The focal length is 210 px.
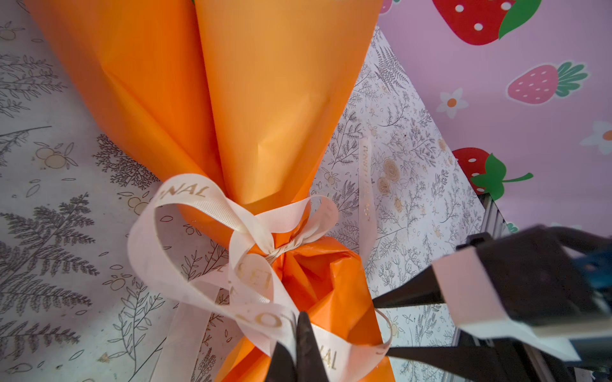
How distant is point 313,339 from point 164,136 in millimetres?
127

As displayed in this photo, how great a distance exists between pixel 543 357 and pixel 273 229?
17.3 centimetres

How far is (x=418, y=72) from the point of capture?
0.517m

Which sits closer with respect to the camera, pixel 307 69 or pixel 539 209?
pixel 307 69

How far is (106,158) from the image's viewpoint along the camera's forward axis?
16.5 cm

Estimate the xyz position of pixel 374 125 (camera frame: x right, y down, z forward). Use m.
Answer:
(0.132, -0.118, 0.363)

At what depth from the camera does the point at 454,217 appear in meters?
0.424

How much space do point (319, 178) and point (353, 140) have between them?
0.100 meters

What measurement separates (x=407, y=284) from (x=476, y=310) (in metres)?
0.094

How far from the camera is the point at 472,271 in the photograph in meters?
0.095

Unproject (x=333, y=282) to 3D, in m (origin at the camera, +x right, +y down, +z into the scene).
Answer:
(0.028, 0.059, 0.162)

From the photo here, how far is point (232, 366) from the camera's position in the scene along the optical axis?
0.392 ft

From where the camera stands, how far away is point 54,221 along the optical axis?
0.142m

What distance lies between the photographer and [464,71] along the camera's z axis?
1.521ft

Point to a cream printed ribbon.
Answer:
[198,198]

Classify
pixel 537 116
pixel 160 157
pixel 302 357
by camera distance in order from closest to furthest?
pixel 302 357 → pixel 160 157 → pixel 537 116

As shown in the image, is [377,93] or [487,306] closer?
[487,306]

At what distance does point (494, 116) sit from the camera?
0.468m
